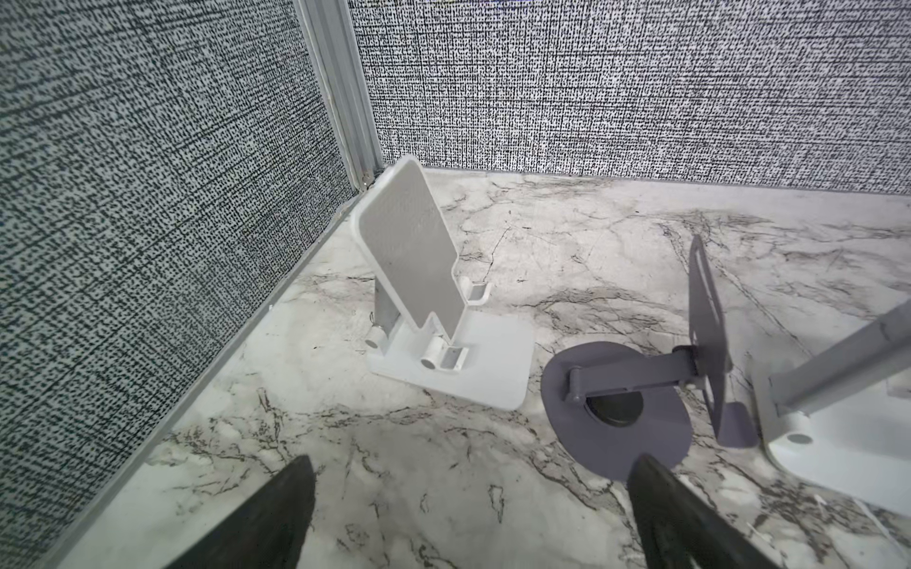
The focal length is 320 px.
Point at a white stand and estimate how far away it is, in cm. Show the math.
Pixel: (457, 350)
Edges: (354, 208), (490, 406)
Apparent size = sqrt((490 - 354)^2 + (406 - 208)^2) = 240 px
True size ≈ 13.1 cm
Distance = focal length * true size / apparent size = 320 * 13.1 / 240 = 17.5 cm
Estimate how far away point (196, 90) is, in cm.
26.3
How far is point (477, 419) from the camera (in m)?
0.196
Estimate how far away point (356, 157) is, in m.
0.458
